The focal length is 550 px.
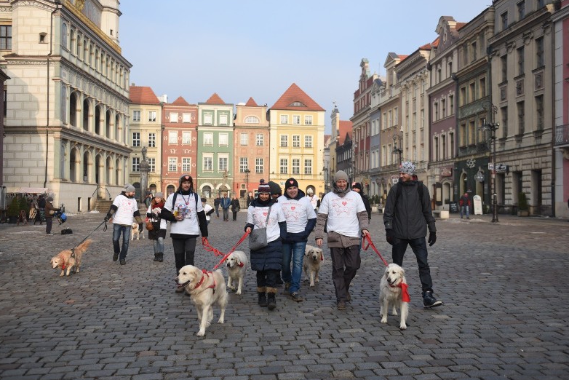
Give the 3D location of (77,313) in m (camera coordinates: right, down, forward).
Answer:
(-2.83, 1.68, 7.54)

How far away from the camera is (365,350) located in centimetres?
571

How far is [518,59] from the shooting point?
3654 centimetres

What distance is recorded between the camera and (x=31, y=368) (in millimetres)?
5076

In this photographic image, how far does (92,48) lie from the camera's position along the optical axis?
53.4m

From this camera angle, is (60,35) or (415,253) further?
(60,35)

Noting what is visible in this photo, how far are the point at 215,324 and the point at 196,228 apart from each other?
2.32 metres

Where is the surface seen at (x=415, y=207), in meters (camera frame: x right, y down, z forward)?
(1.85, 0.25, 7.85)

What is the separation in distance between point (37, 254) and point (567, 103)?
2861 centimetres

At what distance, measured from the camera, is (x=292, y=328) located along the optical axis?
263 inches

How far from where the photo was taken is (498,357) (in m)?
5.44

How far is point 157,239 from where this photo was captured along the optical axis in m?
13.4

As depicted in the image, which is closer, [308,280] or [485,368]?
[485,368]

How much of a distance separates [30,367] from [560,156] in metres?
32.5

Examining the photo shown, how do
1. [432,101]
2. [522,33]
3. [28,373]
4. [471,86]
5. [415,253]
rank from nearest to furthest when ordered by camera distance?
[28,373]
[415,253]
[522,33]
[471,86]
[432,101]

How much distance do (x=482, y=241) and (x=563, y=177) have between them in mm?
16310

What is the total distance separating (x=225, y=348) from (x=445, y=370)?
2221mm

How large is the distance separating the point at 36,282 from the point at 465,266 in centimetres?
877

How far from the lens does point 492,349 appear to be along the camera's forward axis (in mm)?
5695

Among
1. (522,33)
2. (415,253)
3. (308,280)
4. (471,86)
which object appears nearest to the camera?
(415,253)

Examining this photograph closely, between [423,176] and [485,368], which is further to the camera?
[423,176]

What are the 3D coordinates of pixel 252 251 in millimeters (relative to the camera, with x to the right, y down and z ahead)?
(-452, 878, 7895)

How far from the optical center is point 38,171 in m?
45.0
